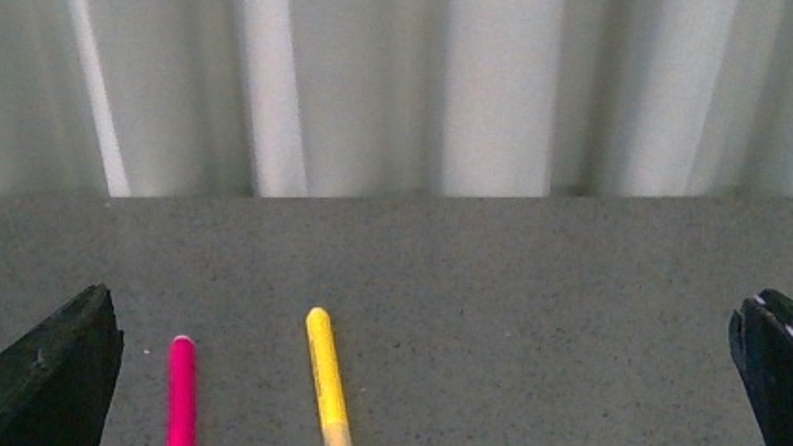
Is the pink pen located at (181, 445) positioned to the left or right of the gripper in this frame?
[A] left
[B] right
[A] left
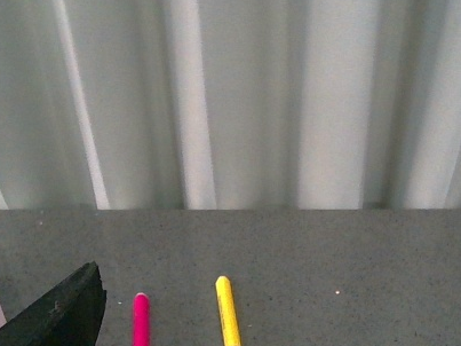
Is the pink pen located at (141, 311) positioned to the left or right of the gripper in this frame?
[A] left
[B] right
[A] left
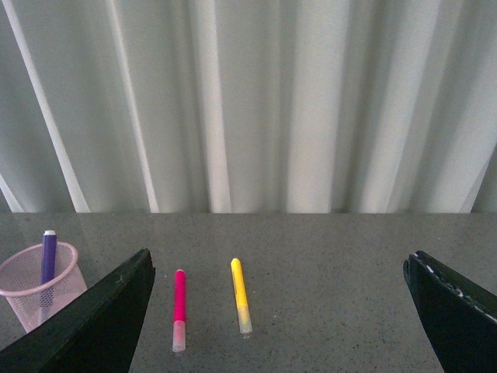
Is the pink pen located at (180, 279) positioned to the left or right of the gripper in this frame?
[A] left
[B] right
[A] left
